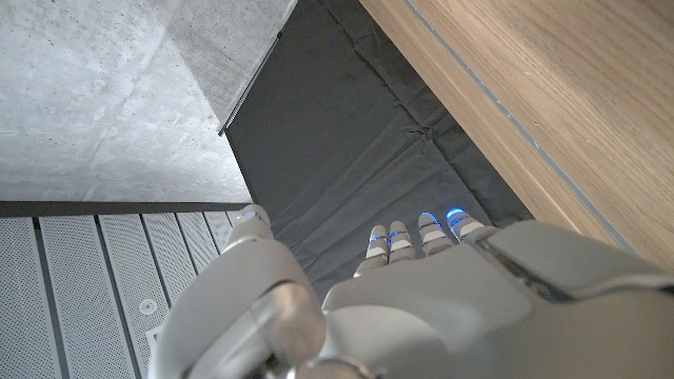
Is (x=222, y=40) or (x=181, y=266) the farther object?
(x=181, y=266)

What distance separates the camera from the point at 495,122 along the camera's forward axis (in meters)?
0.393

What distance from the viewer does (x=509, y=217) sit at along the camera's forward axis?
0.618 metres

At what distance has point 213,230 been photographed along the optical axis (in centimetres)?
167.6

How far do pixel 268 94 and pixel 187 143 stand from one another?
53.3 centimetres

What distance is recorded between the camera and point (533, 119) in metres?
0.286

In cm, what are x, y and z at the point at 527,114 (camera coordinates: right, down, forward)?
(23.4, -9.9, 29.0)

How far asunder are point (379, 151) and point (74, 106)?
3.649 ft

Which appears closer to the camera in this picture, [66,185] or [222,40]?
[222,40]

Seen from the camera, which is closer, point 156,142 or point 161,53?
point 161,53

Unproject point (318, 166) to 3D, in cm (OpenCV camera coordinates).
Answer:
(-7.7, -12.4, 92.1)

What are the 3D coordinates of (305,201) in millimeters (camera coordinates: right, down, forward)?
(-132, 2, 955)

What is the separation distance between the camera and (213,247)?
1.599 metres

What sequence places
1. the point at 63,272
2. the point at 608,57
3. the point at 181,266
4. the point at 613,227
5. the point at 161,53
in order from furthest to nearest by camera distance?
the point at 181,266 > the point at 63,272 > the point at 161,53 > the point at 613,227 > the point at 608,57

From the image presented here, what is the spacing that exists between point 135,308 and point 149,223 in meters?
0.458

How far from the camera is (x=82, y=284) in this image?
1.017m

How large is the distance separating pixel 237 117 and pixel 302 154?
19.70 inches

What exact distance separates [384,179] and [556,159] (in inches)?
19.62

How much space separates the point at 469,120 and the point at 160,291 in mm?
1537

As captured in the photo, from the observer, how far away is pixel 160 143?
115.8 centimetres

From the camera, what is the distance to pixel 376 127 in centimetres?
78.7

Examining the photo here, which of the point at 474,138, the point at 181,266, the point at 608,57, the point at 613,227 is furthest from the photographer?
the point at 181,266

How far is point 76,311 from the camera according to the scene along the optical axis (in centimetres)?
95.9
